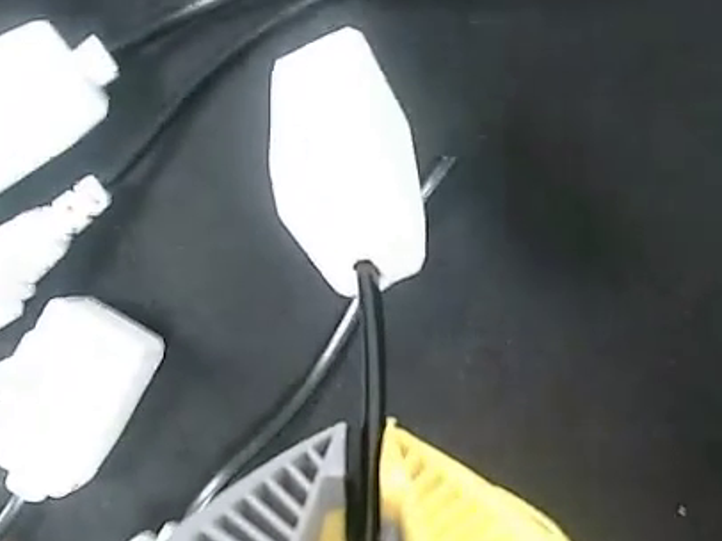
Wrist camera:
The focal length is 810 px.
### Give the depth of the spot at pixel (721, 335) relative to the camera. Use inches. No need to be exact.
In camera coordinates, the spot at pixel (721, 335) has a depth of 8 inches.

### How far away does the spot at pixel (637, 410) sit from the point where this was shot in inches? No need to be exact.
From the lens, the spot at pixel (637, 410) is about 8 inches away.

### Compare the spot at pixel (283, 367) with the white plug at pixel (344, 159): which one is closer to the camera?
Between the spot at pixel (283, 367) and the white plug at pixel (344, 159), the lens is nearest to the white plug at pixel (344, 159).

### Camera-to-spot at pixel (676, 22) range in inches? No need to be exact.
The distance from the camera to the spot at pixel (676, 22) is 8 inches.

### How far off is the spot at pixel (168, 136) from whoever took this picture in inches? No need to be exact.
Relative to the camera, the spot at pixel (168, 136) sits at a depth of 9 inches.

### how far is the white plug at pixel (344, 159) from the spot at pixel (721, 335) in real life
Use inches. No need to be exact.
The direct distance between the spot at pixel (721, 335) and the white plug at pixel (344, 159) works out to 5 inches.

